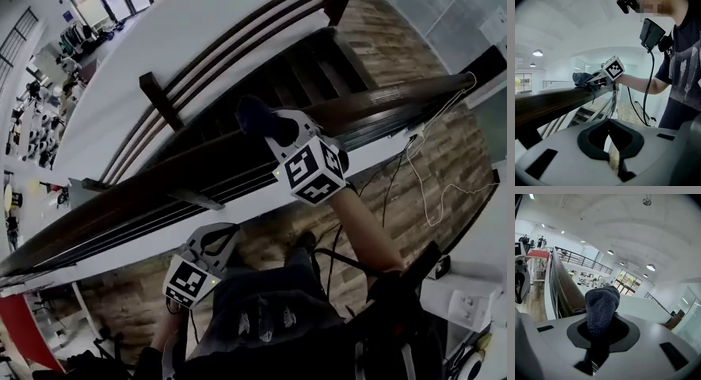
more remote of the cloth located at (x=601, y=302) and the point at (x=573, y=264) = the point at (x=573, y=264)
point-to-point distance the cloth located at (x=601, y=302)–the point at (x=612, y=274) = 7.69 m
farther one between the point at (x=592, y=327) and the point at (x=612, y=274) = the point at (x=612, y=274)
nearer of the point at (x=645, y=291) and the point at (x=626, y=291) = the point at (x=645, y=291)
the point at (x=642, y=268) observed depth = 5.02 m
